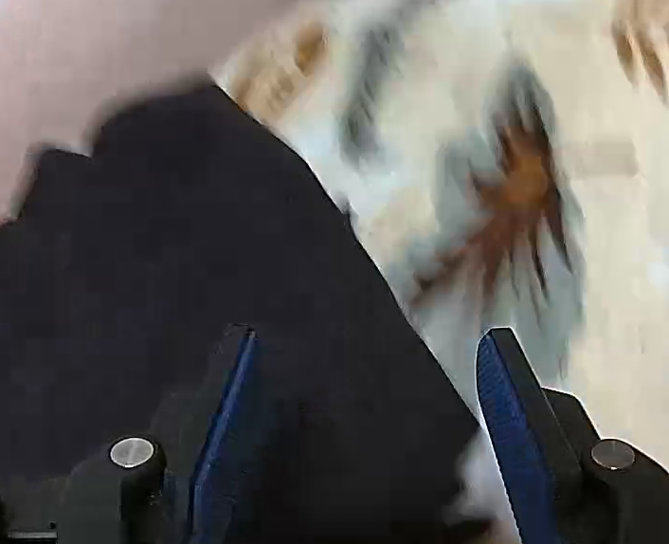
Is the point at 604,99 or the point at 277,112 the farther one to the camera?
the point at 277,112

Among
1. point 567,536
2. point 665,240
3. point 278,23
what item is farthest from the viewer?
point 278,23

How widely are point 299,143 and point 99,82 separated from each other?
302mm

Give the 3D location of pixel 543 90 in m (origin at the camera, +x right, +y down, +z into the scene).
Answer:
(0.102, -0.086, 0.259)

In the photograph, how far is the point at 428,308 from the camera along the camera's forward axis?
25.5 centimetres

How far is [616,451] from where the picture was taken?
0.08 metres

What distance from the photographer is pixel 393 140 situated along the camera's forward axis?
325mm

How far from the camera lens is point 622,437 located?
0.563 ft

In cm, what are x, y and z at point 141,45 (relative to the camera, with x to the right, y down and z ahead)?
(-20.1, -22.6, 54.1)

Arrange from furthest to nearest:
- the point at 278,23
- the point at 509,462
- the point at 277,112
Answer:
the point at 278,23 > the point at 277,112 > the point at 509,462

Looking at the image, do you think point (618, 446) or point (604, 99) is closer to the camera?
point (618, 446)

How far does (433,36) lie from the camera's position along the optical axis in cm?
33.8

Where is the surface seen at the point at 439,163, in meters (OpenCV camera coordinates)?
(0.054, -0.056, 0.293)

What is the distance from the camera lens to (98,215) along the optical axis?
9.66 inches

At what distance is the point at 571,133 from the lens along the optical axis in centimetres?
24.4

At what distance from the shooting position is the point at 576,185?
23.1 centimetres

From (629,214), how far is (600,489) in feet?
0.56

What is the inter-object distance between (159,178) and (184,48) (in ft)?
1.20

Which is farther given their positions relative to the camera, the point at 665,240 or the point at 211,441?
the point at 665,240

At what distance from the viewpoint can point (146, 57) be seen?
54.8 centimetres

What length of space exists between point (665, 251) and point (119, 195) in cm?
22.9

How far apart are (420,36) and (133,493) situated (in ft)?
1.11

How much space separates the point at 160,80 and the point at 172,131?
34.0 cm
